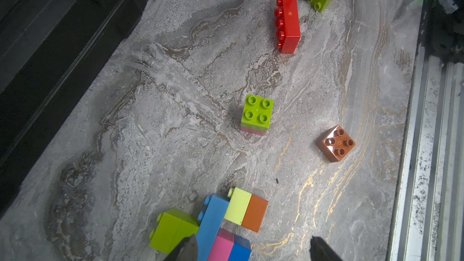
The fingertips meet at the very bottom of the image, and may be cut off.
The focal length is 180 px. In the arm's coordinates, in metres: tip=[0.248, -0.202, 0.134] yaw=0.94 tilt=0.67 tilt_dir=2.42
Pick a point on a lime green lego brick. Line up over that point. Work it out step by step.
Lime green lego brick: at (240, 197)
Where the gripper would land: (247, 217)
Gap right in the image ≈ -0.007 m
Gap up in the image ≈ 0.018 m
Image right, in the arm's axes = (cos(yaw), sin(yaw)) = (cos(0.94), sin(0.94)) = (0.590, 0.808)
Image up, in the arm's axes = (-sin(yaw), cos(yaw)) = (-0.808, 0.590)
Move = gap right × image right + gap up × image up = -0.007 × (0.590, 0.808) + 0.018 × (-0.808, 0.590) = (-0.019, 0.005) m
Goal = tip + move = (0.248, -0.202) + (-0.019, 0.005) = (0.229, -0.197) m
Distance to move = √((-0.019)² + 0.005²) = 0.01965 m
Already lined up (within 0.02 m)? 0.01965 < 0.02, so yes
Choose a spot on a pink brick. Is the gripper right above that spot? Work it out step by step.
Pink brick: at (224, 242)
Where the gripper would land: (247, 217)
Gap right in the image ≈ -0.023 m
Gap up in the image ≈ -0.022 m
Image right, in the arm's axes = (cos(yaw), sin(yaw)) = (cos(0.94), sin(0.94)) = (0.590, 0.808)
Image up, in the arm's axes = (-sin(yaw), cos(yaw)) = (-0.808, 0.590)
Move = gap right × image right + gap up × image up = -0.023 × (0.590, 0.808) + (-0.022) × (-0.808, 0.590) = (0.004, -0.032) m
Goal = tip + move = (0.248, -0.202) + (0.004, -0.032) = (0.252, -0.234) m
Distance to move = √(0.004² + (-0.032)²) = 0.032 m
Lined up (within 0.02 m)? 0.032 ≥ 0.02, so no
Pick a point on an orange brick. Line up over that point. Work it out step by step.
Orange brick: at (256, 209)
Where the gripper would land: (247, 217)
Gap right in the image ≈ 0.009 m
Gap up in the image ≈ 0.008 m
Image right, in the arm's axes = (cos(yaw), sin(yaw)) = (cos(0.94), sin(0.94)) = (0.590, 0.808)
Image up, in the arm's axes = (-sin(yaw), cos(yaw)) = (-0.808, 0.590)
Move = gap right × image right + gap up × image up = 0.009 × (0.590, 0.808) + 0.008 × (-0.808, 0.590) = (-0.001, 0.012) m
Goal = tip + move = (0.248, -0.202) + (-0.001, 0.012) = (0.247, -0.190) m
Distance to move = √((-0.001)² + 0.012²) = 0.012 m
Already lined up (within 0.02 m)? 0.012 < 0.02, so yes
